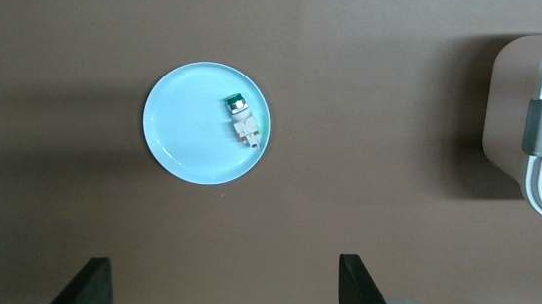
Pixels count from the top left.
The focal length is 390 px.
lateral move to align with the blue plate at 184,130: Left: 91 millimetres
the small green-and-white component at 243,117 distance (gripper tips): 389 millimetres
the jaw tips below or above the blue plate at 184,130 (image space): Below
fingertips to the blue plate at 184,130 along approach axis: 415 millimetres
